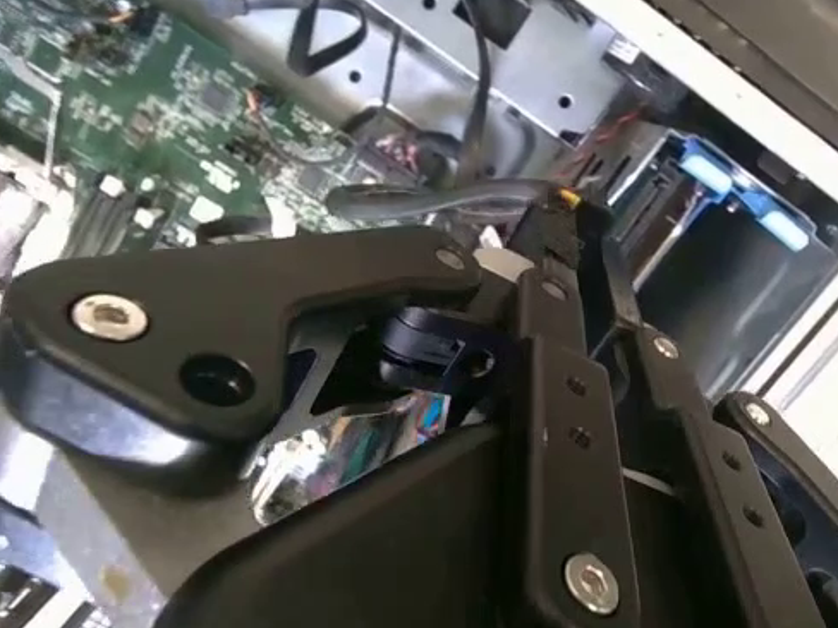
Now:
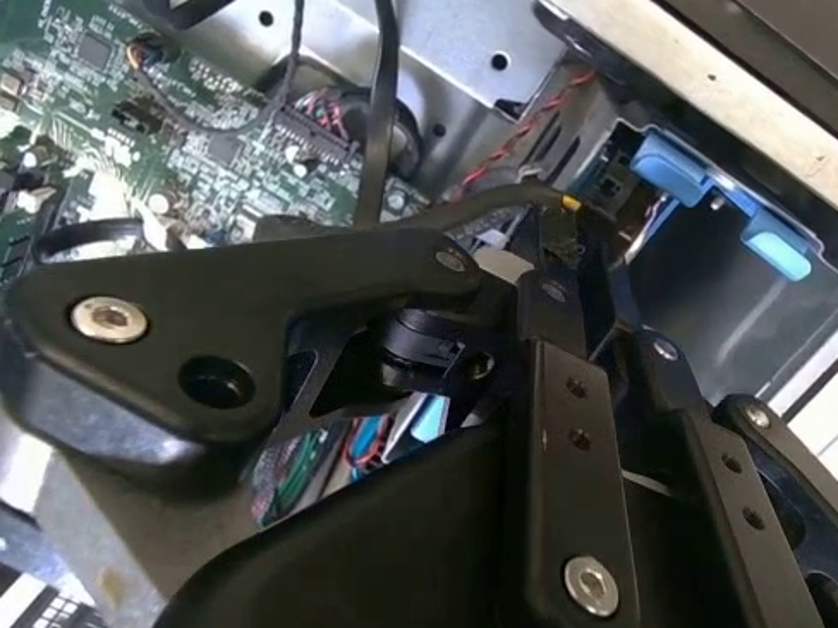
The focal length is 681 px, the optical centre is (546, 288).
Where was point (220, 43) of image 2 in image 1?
[317, 94]
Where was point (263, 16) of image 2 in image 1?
[353, 74]
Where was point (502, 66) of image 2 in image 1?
[567, 105]
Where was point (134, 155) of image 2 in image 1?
[235, 183]
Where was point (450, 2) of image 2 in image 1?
[531, 57]
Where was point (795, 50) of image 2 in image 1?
[795, 80]
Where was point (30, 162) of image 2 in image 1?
[146, 186]
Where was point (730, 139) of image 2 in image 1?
[748, 146]
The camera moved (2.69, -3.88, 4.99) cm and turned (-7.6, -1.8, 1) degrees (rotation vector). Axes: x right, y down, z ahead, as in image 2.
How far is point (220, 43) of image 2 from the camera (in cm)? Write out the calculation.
Match in image 1: (317, 94)
Lens distortion: small
Corrected for the turn = (317, 94) rotated by (7.6, 1.8, -1) degrees = (326, -1)
Shift in x = 326 - 220 = 106 px
Pixels from centre = 326 - 546 = -220 px
Depth = (focal length * move right - pixels from centre * move ahead) / shift = (681 * 2.69 - (-220) * 4.99) / 106 = (1831.89 - (-1097.8)) / 106 = 2929.69 / 106 = 27.6 cm
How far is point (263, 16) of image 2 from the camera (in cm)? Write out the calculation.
Match in image 1: (353, 74)
Lens distortion: small
Corrected for the turn = (353, 74) rotated by (7.6, 1.8, -1) degrees = (362, -24)
Shift in x = 362 - 263 = 99 px
Pixels from centre = 362 - 546 = -184 px
Depth = (focal length * move right - pixels from centre * move ahead) / shift = (681 * 2.69 - (-184) * 4.99) / 99 = (1831.89 - (-918.16)) / 99 = 2750.05 / 99 = 27.8 cm
